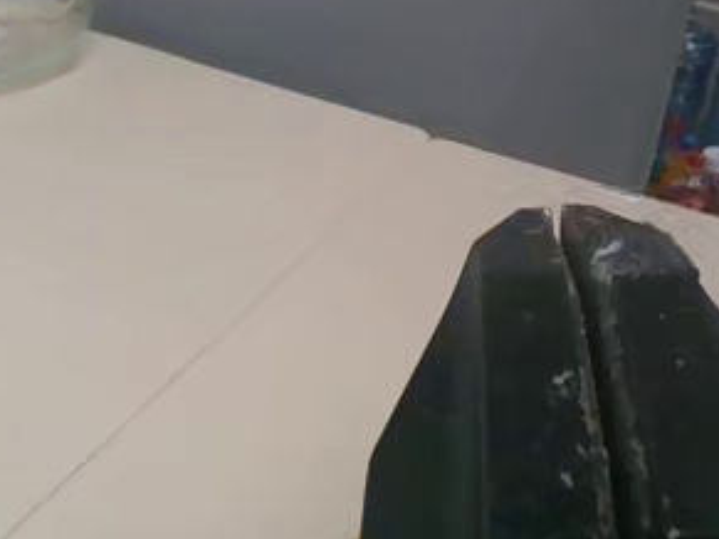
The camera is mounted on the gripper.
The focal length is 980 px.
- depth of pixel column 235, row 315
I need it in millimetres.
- Looks like 487 millimetres.
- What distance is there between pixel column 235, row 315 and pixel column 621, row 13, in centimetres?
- Best guess: 45.5 centimetres.
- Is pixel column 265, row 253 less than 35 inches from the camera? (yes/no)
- Yes
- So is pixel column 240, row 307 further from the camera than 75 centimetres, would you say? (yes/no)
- No
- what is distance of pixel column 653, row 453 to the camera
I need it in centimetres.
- Pixel column 653, row 453 sits about 6.2 centimetres away.
